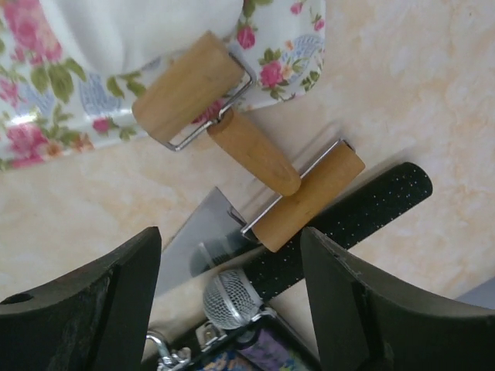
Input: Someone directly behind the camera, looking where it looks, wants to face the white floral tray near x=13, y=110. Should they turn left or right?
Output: left
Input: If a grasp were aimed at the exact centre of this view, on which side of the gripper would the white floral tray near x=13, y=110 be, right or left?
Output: left
